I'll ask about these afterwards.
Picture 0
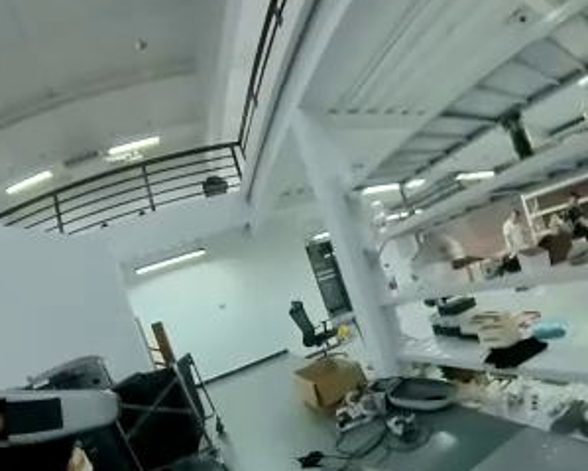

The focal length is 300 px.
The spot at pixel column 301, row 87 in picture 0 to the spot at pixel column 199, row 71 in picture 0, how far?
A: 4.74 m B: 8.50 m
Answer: A
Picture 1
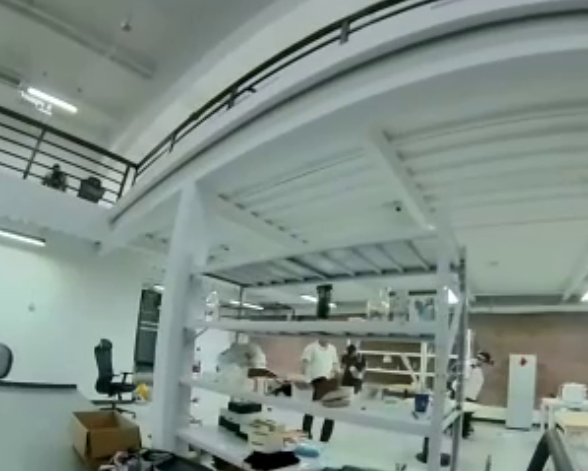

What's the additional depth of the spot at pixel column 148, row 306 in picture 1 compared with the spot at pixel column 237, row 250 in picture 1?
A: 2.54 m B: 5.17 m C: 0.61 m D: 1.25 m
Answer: A
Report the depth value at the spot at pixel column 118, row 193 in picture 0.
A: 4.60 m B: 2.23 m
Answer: A
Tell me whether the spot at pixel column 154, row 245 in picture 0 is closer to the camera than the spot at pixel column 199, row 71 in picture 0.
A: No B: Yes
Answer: B
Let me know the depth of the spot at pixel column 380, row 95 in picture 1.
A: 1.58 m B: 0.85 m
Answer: A
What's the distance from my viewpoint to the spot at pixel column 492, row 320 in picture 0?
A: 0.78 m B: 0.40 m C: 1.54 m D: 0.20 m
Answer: C
